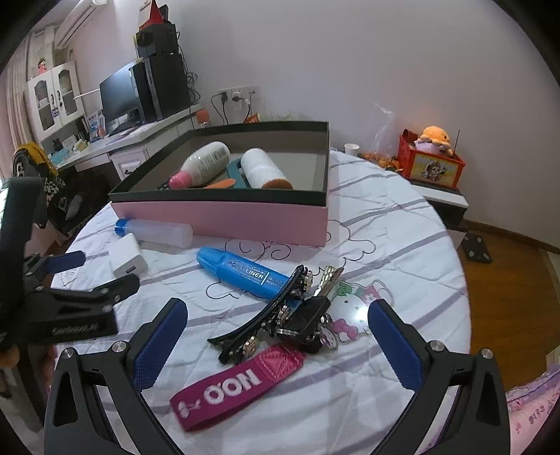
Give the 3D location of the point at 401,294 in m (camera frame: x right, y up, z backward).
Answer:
(0.103, -0.045, -0.153)

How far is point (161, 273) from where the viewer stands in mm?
196

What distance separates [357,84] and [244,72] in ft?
1.936

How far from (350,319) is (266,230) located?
11.0cm

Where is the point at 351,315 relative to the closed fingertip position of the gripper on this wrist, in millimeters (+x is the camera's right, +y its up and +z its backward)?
(55, -20, -18)

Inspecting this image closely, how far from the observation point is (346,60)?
719mm

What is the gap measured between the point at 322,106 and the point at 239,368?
1145 mm

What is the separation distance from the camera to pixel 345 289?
0.539 feet

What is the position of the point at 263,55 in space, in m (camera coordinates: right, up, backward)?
(-0.066, 0.942, -0.805)

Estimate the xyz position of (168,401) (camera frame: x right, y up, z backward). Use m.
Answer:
(-0.076, -0.114, -0.106)

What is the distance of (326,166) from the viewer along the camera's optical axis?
0.210 metres

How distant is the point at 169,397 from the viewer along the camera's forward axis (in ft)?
0.357

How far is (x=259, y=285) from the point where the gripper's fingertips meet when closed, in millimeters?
39

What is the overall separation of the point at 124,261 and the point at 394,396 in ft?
0.858

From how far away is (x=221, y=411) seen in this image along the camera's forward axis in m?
0.091

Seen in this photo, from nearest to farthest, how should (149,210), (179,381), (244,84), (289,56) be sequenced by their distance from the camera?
(179,381)
(149,210)
(289,56)
(244,84)

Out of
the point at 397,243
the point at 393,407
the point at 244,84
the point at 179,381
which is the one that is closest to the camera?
the point at 393,407

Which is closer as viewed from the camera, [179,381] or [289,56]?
[179,381]

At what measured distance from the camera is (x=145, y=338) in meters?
0.069

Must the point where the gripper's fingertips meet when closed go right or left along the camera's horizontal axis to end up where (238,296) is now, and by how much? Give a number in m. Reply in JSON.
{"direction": "left", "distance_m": 0.032}

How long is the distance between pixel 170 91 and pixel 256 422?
1.271 metres

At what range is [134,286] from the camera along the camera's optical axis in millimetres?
153

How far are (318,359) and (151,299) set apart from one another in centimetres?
15.4

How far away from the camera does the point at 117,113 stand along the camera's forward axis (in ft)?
3.332

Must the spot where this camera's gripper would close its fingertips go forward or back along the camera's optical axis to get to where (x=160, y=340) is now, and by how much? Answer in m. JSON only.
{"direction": "back", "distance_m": 0.053}

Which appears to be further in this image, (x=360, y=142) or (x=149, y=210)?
(x=360, y=142)

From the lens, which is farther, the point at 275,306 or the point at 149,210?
the point at 149,210
